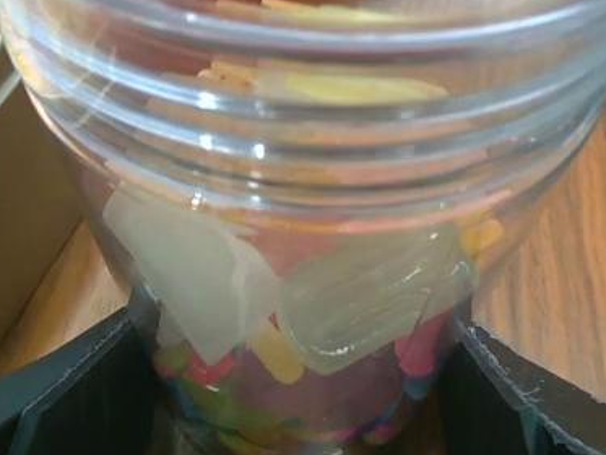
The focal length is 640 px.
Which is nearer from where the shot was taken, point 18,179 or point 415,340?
point 415,340

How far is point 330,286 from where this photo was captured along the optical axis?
0.071m

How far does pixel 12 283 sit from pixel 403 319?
0.342ft

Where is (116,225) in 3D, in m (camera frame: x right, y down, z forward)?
(-0.021, 0.000, 0.073)

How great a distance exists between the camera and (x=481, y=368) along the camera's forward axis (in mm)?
103

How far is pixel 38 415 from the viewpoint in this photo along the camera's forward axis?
85mm

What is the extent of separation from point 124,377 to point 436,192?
80 millimetres

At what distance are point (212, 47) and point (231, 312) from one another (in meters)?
0.038

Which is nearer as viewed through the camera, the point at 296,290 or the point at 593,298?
the point at 296,290

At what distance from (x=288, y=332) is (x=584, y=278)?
119 mm

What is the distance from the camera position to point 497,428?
0.304 feet

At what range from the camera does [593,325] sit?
16.2 cm

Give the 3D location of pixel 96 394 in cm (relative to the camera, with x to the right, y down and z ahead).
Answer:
(-3.3, 2.7, 10.4)

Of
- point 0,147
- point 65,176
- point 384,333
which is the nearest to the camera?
point 384,333

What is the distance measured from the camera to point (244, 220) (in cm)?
6.2

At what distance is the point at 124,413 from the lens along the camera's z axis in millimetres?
119

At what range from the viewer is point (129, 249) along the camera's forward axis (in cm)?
7.8

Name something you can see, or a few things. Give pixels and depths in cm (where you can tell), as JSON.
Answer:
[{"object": "candies", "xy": [275, 356], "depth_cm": 8.5}, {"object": "clear round plastic jar", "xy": [291, 145]}]
